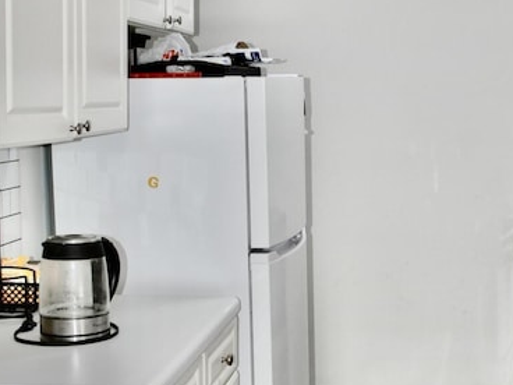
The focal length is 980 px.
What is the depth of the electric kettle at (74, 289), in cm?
233.4
